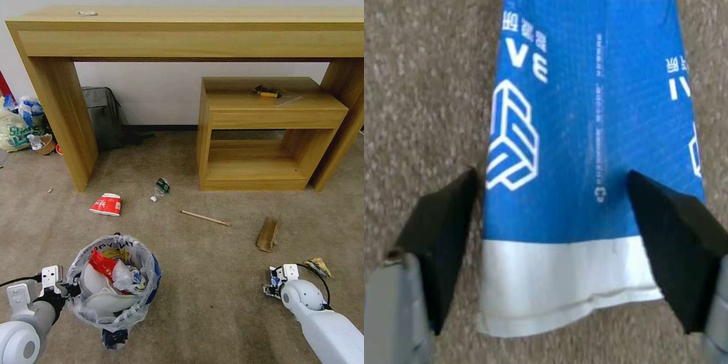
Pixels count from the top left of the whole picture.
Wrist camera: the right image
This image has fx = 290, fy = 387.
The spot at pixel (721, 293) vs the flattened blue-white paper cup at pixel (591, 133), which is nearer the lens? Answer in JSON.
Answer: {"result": "spot at pixel (721, 293)"}
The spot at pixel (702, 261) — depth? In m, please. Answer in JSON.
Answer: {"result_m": 0.084}
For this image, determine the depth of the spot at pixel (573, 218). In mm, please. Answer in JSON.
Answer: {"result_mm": 119}
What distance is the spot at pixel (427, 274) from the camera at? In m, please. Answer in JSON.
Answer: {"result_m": 0.076}
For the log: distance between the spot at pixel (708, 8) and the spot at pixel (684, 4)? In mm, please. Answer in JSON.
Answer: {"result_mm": 13}
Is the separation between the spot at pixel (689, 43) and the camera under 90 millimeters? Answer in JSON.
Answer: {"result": false}
